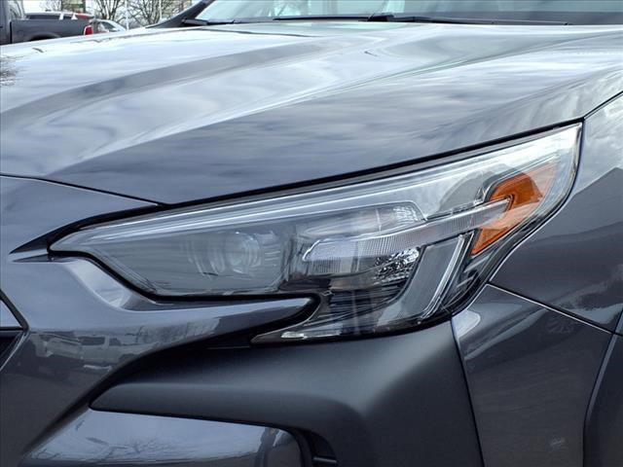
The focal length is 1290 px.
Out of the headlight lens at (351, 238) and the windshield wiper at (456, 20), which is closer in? headlight lens
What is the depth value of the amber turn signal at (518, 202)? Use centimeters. 159.7
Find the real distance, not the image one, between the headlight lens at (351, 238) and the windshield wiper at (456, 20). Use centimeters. 116.4
